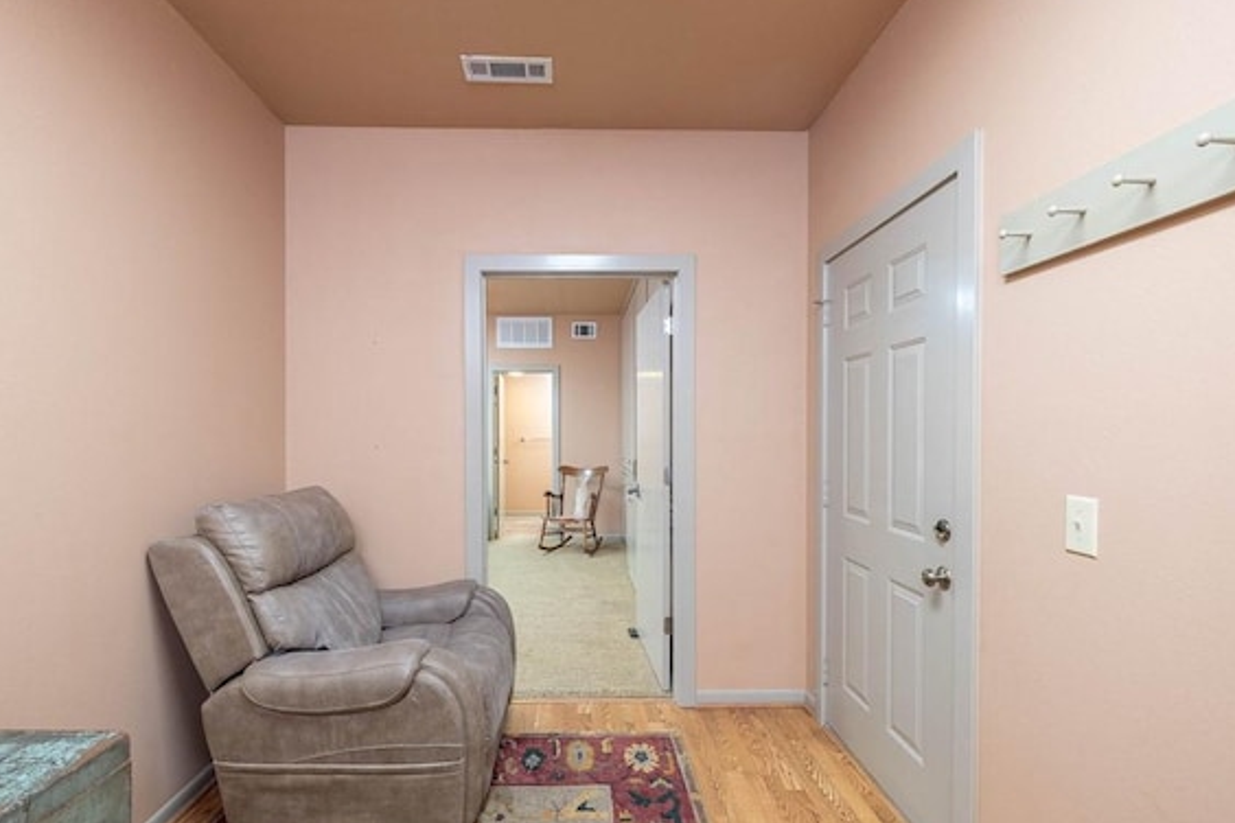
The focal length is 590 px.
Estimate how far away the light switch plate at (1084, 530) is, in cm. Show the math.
Opposite edges: (1082, 495), (1081, 556)
True size ≈ 12.8 cm
Size in pixels = √((1082 - 1081)² + (556 - 495)²) = 61 px
Depth = focal length × true size / size in pixels = 590 × 12.8 / 61 = 123.8 cm
